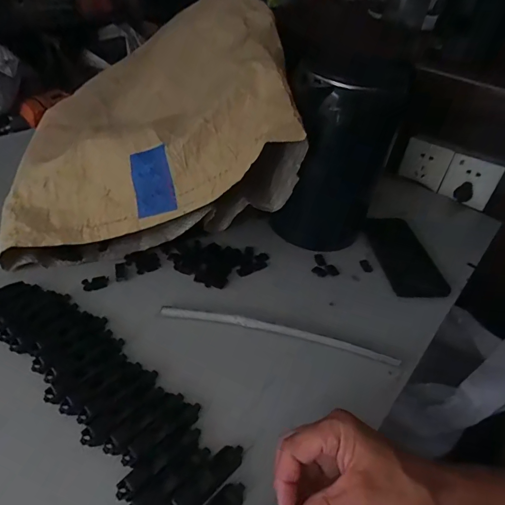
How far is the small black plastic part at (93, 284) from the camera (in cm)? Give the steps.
Opposite edges: (81, 284), (109, 279)
True span across the view ≈ 3.3 cm
Span in pixels = √((109 − 81)² + (284 − 279)²) = 28 px
Focal length ≈ 370 px
Distance from the camera = focal length × true span ÷ span in pixels = 370 × 3.3 ÷ 28 = 43.6 cm
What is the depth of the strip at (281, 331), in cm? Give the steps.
Opposite edges: (160, 308), (399, 360)
True span across the view ≈ 27.3 cm
Span in pixels = √((399 − 160)² + (360 − 308)²) = 245 px
Distance from the camera = focal length × true span ÷ span in pixels = 370 × 27.3 ÷ 245 = 41.2 cm
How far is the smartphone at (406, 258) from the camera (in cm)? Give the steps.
Opposite edges: (373, 218), (427, 298)
True span across the view ≈ 13.9 cm
Span in pixels = √((427 − 373)² + (298 − 218)²) = 97 px
Distance from the camera = focal length × true span ÷ span in pixels = 370 × 13.9 ÷ 97 = 53.0 cm
